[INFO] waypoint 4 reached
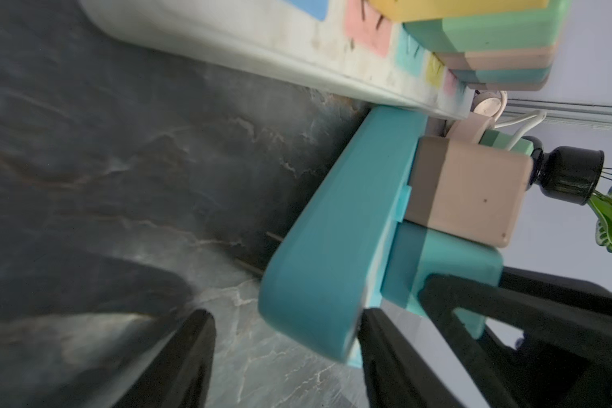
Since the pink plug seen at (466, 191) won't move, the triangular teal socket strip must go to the right in the image to meet it.
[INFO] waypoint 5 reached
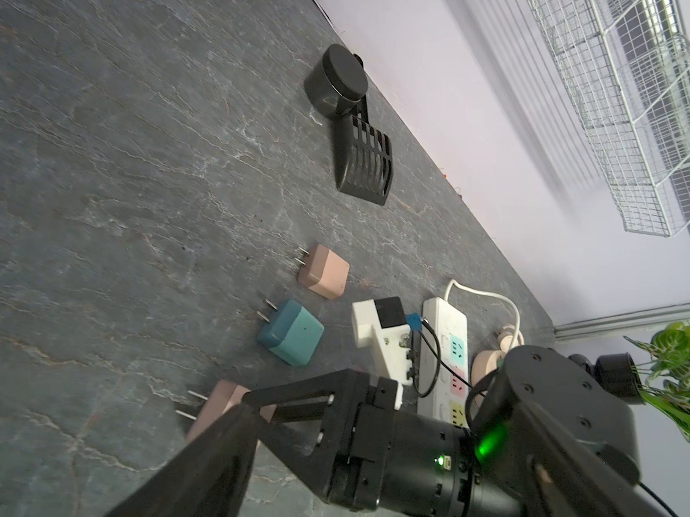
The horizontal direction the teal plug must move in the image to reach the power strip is right.
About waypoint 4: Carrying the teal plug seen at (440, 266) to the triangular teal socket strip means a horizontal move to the left in the frame.
